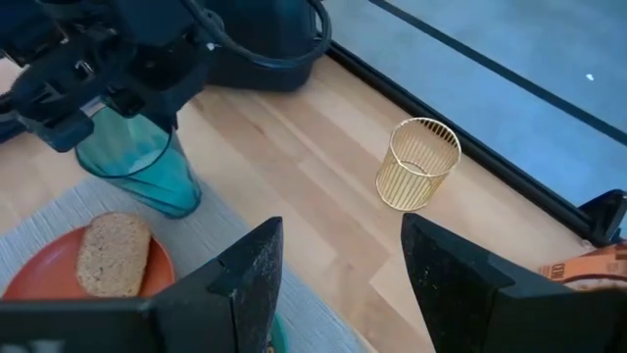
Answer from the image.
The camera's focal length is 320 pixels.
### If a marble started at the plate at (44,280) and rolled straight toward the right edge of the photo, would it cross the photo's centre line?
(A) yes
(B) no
(A)

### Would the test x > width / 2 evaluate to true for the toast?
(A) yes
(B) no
(B)

